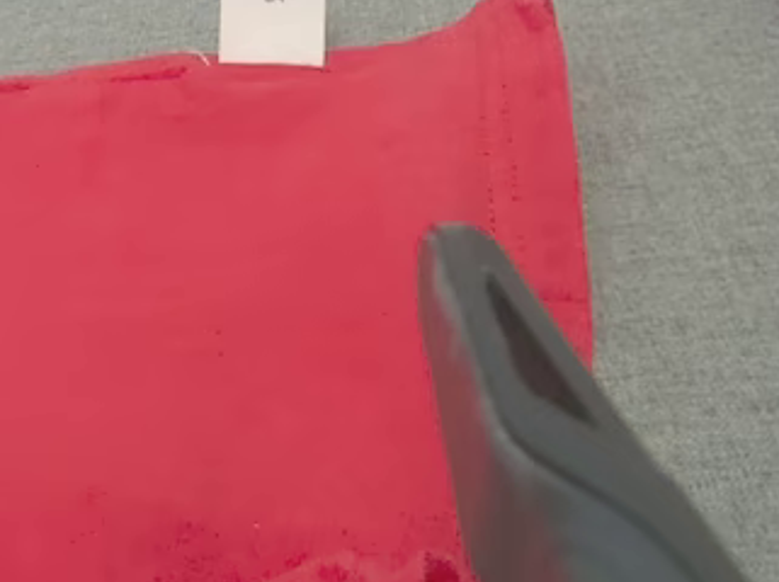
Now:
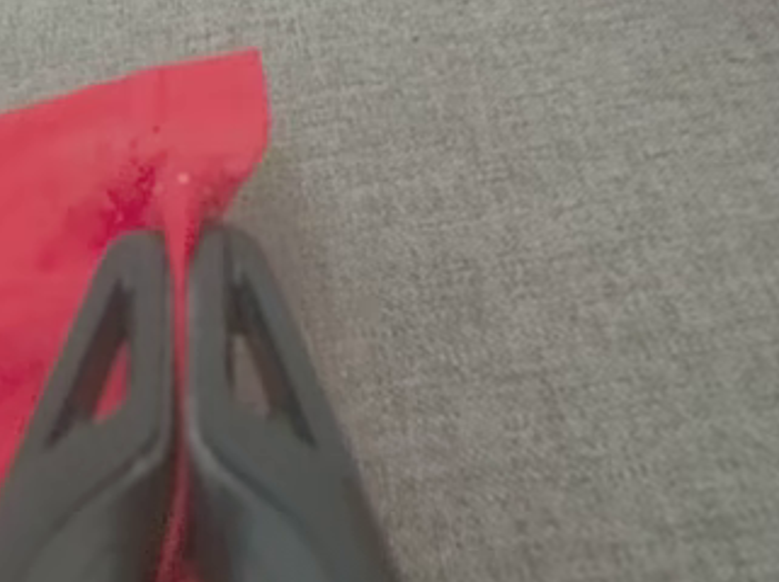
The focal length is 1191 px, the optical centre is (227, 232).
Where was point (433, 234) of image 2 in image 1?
[578, 123]
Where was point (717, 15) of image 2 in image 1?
[760, 12]
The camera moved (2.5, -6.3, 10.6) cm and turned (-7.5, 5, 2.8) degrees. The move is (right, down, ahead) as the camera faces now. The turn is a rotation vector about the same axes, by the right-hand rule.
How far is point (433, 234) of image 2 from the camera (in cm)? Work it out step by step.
Match in image 1: (578, 123)
Lens distortion: small
Without the rotation = (578, 123) rotated by (7.5, -5, -2.8) degrees = (464, -48)
Shift in y = -48 - 234 = -282 px
Pixels from centre = -48 - 232 = -280 px
Depth = (focal length × move down - pixels from centre × move ahead) / shift = (1191 × (-6.3) - (-280) × 10.6) / (-282) = (-7503.3 - (-2968)) / (-282) = -4535.3 / (-282) = 16.1 cm
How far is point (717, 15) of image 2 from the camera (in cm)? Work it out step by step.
Match in image 1: (760, 12)
Lens distortion: small
Without the rotation = (760, 12) rotated by (7.5, -5, -2.8) degrees = (640, -167)
Shift in y = -167 - 15 = -182 px
Pixels from centre = -167 - 232 = -399 px
Depth = (focal length × move down - pixels from centre × move ahead) / shift = (1191 × (-6.3) - (-399) × 10.6) / (-182) = (-7503.3 - (-4229.4)) / (-182) = -3273.9 / (-182) = 18.0 cm
